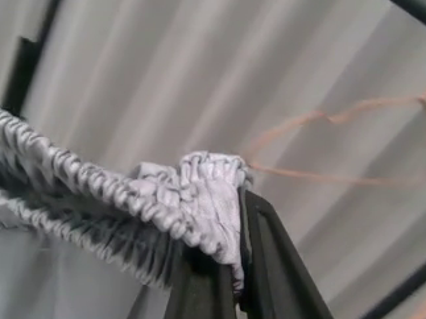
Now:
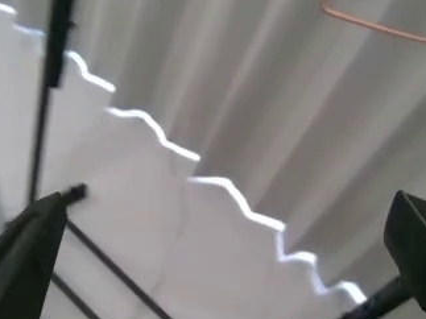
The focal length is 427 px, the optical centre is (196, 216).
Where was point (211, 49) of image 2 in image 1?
[151, 144]
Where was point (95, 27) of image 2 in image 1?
[43, 112]
